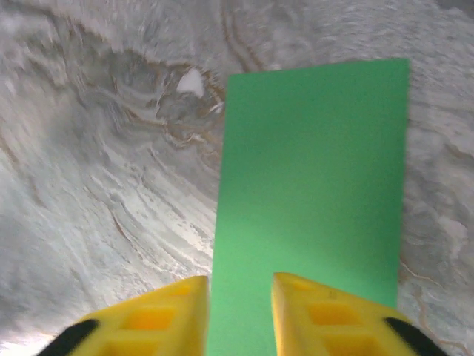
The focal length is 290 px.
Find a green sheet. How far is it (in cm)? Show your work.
Position in the image: (312, 190)
Endpoints: (218, 202), (401, 213)
Apparent size = √((401 − 218)² + (213 − 202)²) = 183 px
True size ≈ 9.8 cm
Distance from the camera = focal length × true size ÷ apparent size = 290 × 9.8 ÷ 183 = 15.5 cm
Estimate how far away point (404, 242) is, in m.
0.14
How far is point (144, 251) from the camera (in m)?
0.20
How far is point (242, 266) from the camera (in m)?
0.17
